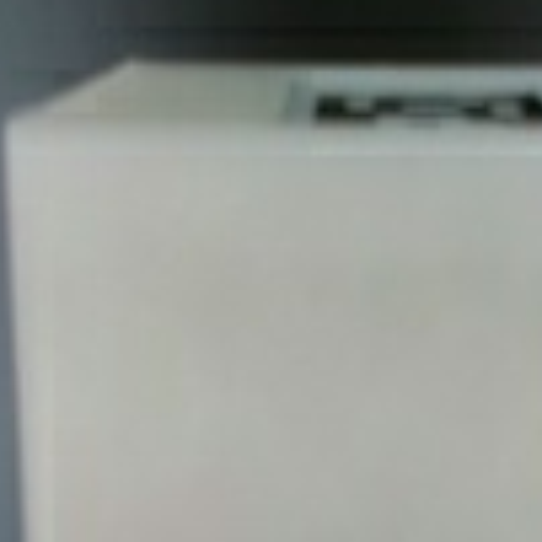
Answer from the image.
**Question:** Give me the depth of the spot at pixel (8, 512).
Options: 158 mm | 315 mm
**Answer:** 158 mm

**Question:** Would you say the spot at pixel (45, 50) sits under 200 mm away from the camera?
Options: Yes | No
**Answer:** Yes

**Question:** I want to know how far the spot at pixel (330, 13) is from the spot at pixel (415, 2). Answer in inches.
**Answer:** 0.6 in

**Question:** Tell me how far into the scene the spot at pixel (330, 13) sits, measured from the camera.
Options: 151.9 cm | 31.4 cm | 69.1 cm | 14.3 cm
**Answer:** 14.3 cm

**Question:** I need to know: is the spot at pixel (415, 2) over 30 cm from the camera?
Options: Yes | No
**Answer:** No

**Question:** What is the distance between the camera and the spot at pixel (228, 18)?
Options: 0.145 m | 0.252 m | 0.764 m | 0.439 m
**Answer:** 0.145 m

